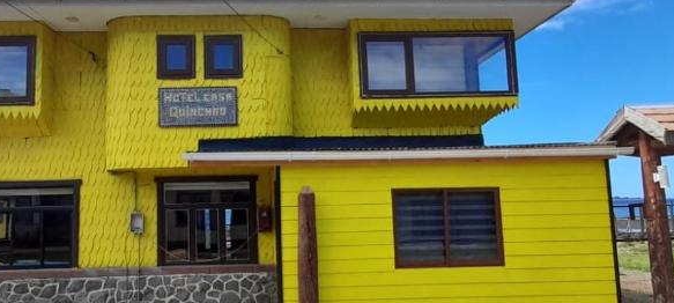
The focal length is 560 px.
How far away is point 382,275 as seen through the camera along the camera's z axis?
25.2 feet

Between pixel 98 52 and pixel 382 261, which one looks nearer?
pixel 382 261

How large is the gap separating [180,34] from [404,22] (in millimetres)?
4007

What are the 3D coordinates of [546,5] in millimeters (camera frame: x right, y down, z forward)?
(3539, -2502, 10023)

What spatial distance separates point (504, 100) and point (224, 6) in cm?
518

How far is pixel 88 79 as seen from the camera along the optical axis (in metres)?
10.1

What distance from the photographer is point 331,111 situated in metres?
10.6

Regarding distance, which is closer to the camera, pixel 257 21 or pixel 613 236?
pixel 613 236

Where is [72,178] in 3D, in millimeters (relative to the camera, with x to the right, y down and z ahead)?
(-4806, 490, 9804)

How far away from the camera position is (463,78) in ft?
34.1

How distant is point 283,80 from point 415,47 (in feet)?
8.12

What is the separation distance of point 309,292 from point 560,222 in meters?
3.61

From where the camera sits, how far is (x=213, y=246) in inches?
399

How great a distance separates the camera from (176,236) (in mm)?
10049

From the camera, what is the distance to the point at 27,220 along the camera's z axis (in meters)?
9.77

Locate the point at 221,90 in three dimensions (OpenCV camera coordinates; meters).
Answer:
(-2.02, -1.06, 9.63)

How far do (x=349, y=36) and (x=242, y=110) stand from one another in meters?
2.47

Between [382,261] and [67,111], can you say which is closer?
[382,261]

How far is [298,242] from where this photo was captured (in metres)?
7.31

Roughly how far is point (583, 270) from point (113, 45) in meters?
8.21

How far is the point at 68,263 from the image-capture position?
9688 mm
